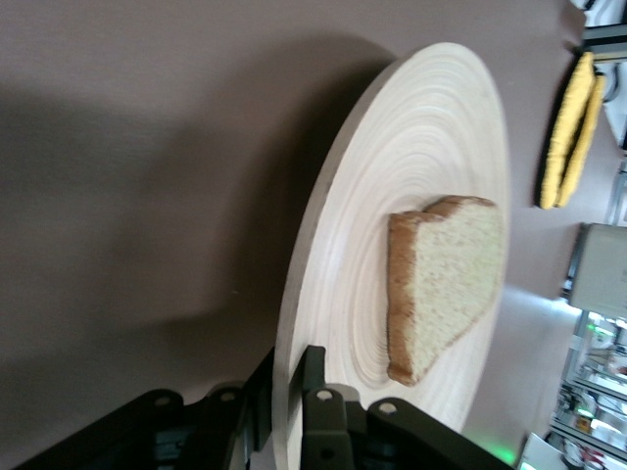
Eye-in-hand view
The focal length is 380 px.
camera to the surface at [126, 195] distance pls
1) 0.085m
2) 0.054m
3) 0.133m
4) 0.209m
3
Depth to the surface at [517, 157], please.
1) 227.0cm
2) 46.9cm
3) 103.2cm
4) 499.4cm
2
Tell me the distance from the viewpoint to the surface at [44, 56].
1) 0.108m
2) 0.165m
1
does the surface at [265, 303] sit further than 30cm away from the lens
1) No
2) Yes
1
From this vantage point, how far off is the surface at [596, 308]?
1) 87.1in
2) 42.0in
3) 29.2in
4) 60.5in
2
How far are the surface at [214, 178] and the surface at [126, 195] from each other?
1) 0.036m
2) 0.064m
1
